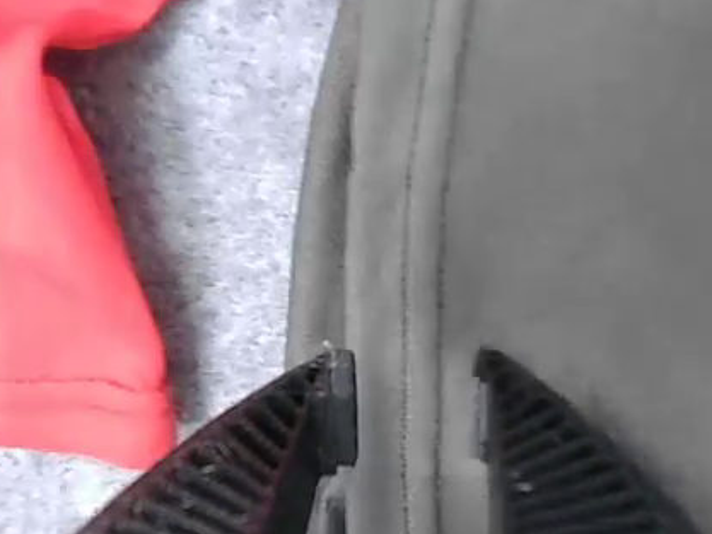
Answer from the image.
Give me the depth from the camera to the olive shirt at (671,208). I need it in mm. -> Its depth is about 140 millimeters.
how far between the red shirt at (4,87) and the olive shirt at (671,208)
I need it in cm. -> ~11.6 centimeters
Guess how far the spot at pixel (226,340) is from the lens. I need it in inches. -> Depth: 6.3 inches.
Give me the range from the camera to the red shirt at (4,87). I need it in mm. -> Roughly 125 millimeters from the viewpoint.
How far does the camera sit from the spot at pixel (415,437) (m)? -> The camera is 0.155 meters from the spot at pixel (415,437).
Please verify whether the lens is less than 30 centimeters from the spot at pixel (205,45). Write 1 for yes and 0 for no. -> 1
